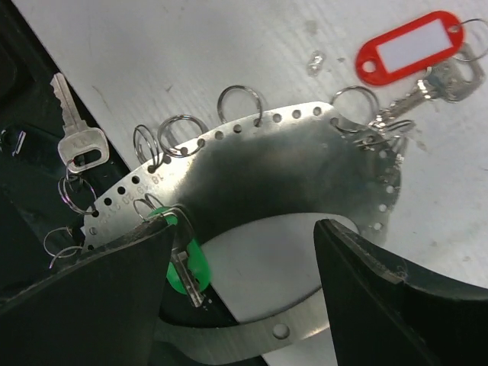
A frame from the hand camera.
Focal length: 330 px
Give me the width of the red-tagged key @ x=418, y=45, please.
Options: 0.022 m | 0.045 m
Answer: 0.022 m
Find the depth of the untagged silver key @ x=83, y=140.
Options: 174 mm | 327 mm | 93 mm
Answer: 174 mm
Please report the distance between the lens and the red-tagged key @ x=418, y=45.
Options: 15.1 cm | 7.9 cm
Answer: 15.1 cm
